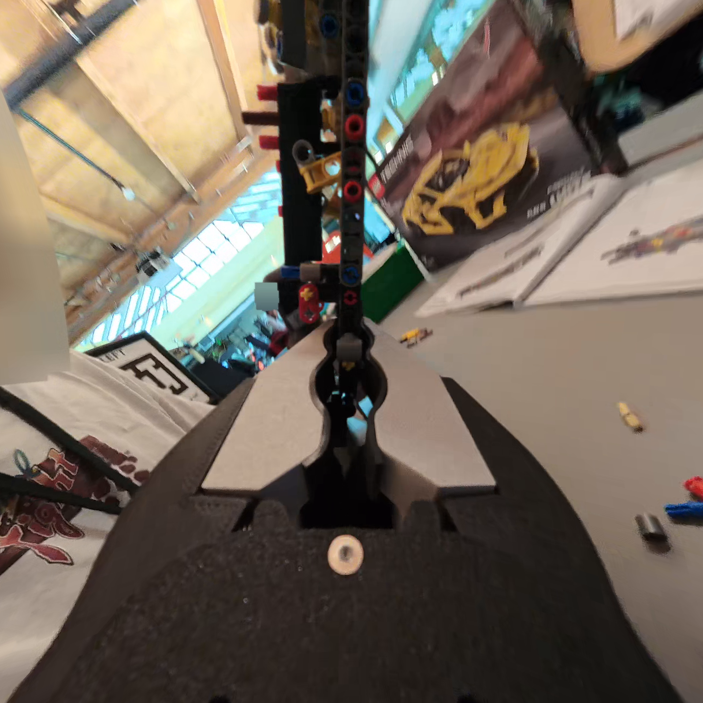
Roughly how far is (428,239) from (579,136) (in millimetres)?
314

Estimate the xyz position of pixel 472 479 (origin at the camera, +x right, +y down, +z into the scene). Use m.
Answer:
(0.027, 0.028, 0.065)

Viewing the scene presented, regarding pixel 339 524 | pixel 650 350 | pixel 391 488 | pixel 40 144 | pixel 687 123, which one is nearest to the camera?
pixel 391 488

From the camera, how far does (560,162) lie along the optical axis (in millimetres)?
397

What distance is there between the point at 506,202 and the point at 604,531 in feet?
1.640

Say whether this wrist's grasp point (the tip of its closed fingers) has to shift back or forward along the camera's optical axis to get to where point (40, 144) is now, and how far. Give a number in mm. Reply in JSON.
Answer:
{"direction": "forward", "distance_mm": 2520}

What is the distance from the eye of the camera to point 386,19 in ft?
13.084

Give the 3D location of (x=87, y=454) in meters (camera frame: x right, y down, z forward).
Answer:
(-0.242, 0.095, 0.270)

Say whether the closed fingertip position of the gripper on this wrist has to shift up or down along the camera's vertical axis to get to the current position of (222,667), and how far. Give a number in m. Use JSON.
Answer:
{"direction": "down", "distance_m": 0.057}

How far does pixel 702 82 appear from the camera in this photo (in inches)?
59.19

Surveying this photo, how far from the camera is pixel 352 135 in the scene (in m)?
0.091

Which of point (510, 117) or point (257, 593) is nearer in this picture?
point (257, 593)

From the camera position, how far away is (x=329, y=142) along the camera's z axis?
106 millimetres

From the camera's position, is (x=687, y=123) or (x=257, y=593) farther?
(x=687, y=123)

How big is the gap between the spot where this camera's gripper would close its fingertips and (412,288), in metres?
0.631

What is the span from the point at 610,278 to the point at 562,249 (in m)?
0.092

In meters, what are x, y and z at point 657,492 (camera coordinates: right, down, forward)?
(0.134, 0.062, 0.129)

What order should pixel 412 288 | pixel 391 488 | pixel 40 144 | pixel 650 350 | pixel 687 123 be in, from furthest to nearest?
1. pixel 40 144
2. pixel 412 288
3. pixel 687 123
4. pixel 650 350
5. pixel 391 488

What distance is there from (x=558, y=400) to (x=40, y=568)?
0.366 meters

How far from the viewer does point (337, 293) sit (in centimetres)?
11.7

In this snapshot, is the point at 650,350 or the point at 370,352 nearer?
the point at 370,352

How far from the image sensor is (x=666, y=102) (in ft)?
5.283

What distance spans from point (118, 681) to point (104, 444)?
1.095 ft

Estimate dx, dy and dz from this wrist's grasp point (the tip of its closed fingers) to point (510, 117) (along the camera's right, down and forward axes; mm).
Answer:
(217, -302, 248)

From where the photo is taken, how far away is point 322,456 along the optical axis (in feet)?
0.232

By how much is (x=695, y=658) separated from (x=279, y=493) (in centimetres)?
14.3

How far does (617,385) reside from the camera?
17.8 centimetres
